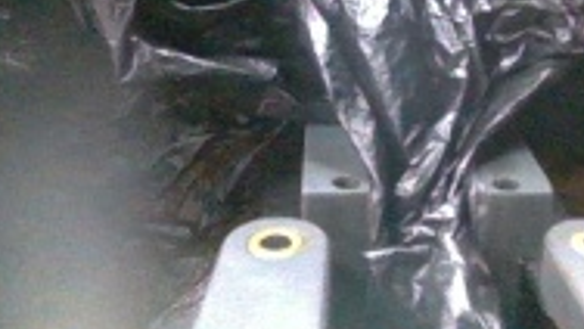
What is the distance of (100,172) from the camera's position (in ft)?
0.493

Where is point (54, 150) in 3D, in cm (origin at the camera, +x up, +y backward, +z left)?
(0.3, -15.4, 5.2)

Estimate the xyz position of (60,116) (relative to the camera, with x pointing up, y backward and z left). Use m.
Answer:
(0.011, -0.156, 0.052)

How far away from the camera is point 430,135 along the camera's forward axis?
0.095 m

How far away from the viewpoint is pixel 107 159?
15.0cm

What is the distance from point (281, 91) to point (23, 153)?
0.064 m

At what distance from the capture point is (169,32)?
13.0 centimetres

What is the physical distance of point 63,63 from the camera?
0.158 m

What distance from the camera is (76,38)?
15.9 centimetres

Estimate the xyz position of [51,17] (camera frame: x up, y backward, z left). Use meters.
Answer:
(0.036, -0.163, 0.057)

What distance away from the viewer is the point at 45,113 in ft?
0.515

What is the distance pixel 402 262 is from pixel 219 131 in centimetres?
6.5

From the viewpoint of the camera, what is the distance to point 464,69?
100mm

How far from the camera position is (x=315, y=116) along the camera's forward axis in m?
0.126
